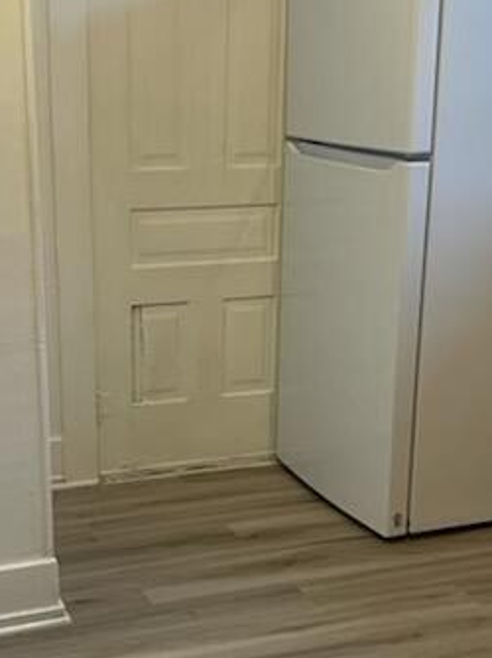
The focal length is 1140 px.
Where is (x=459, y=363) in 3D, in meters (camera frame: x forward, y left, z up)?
(3.24, -0.60, -0.10)

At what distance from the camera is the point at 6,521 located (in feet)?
8.85

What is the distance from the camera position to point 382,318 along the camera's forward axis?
3.19m

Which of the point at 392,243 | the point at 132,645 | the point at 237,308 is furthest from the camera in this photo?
the point at 237,308

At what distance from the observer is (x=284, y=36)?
145 inches

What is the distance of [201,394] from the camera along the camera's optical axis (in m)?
3.83

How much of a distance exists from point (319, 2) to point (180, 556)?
1647mm

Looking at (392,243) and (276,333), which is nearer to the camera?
(392,243)

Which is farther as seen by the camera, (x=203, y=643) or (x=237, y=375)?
(x=237, y=375)

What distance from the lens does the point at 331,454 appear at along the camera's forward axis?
11.5 feet

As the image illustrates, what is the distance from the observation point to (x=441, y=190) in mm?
3109

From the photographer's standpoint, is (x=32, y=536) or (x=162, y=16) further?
(x=162, y=16)

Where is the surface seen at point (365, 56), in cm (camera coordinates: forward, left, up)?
(320, -32, 73)

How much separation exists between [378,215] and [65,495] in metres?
1.33

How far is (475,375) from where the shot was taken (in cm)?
327

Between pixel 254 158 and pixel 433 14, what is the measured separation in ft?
3.00

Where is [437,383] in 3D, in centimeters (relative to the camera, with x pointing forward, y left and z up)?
(322, -53, -15)

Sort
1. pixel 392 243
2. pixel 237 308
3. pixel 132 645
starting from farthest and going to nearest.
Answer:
pixel 237 308, pixel 392 243, pixel 132 645

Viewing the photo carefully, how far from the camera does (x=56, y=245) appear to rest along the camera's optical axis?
3.52 m

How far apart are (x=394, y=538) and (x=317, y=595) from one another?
433 mm

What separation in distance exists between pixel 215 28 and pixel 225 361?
106 cm

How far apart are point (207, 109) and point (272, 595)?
1.57m

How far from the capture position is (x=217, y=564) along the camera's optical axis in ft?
10.2
